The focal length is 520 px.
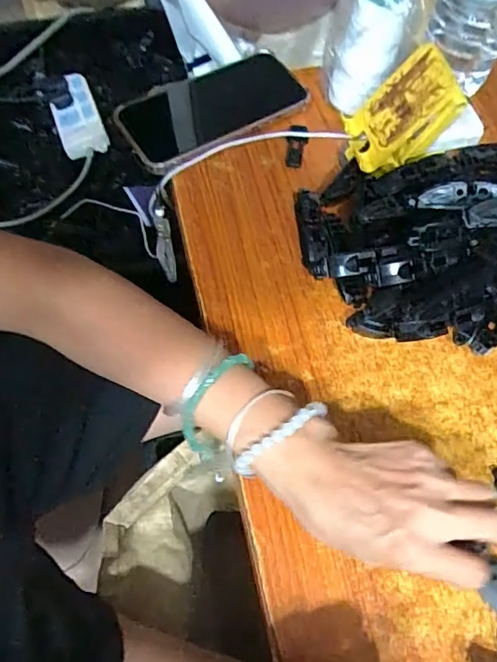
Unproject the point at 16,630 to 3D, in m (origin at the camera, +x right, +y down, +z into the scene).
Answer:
(-0.177, 0.229, 0.402)

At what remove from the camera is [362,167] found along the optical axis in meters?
0.431

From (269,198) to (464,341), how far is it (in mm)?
195

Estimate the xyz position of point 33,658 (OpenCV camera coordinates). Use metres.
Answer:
(-0.162, 0.247, 0.396)

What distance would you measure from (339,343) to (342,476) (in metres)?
0.122

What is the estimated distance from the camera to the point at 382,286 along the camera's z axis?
1.229 feet

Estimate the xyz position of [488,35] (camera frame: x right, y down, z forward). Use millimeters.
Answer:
(211, -260, 460)

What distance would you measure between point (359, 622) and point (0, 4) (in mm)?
1972

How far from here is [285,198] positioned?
444mm

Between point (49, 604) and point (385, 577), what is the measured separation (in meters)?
0.272

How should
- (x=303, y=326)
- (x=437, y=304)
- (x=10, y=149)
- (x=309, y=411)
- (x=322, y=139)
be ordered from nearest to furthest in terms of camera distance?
(x=309, y=411) → (x=437, y=304) → (x=303, y=326) → (x=322, y=139) → (x=10, y=149)

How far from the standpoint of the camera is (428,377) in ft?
1.262

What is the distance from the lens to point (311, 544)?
1.084ft

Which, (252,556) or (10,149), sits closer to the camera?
(252,556)

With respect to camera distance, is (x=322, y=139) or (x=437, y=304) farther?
(x=322, y=139)

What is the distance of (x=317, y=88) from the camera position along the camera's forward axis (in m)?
0.509

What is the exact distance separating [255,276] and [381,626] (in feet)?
0.824

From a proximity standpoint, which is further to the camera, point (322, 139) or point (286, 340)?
point (322, 139)

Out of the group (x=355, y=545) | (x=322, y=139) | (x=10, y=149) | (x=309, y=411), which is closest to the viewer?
(x=355, y=545)

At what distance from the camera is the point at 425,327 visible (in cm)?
36.6

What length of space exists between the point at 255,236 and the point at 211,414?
168 millimetres

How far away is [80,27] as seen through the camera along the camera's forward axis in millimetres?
1082

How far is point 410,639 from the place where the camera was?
30.9 centimetres
